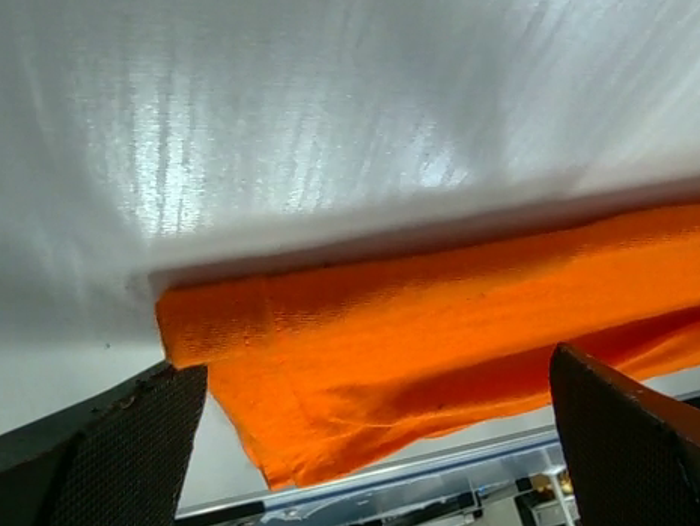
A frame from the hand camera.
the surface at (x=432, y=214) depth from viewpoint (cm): 12.3
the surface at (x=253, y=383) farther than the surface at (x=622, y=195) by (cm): 3.7
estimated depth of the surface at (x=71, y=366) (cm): 14.8
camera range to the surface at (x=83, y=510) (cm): 8.9
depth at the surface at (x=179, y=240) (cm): 10.9
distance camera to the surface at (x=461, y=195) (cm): 11.9
